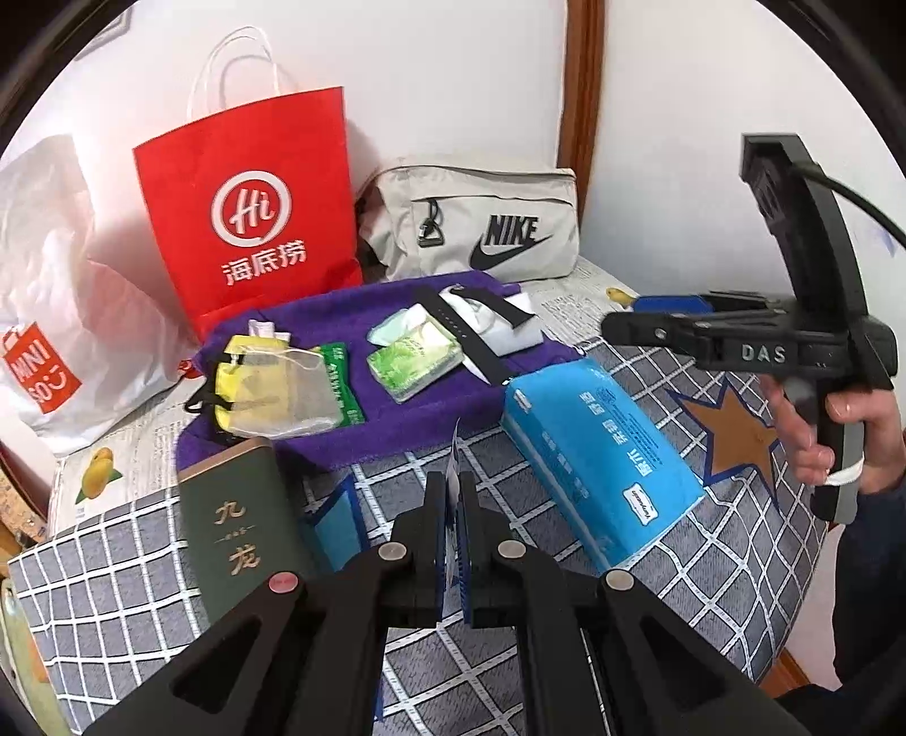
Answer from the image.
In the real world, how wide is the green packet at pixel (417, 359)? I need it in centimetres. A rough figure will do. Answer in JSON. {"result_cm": 5}
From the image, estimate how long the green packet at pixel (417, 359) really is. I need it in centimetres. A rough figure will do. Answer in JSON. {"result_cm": 8}
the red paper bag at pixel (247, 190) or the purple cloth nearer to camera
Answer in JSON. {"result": "red paper bag"}
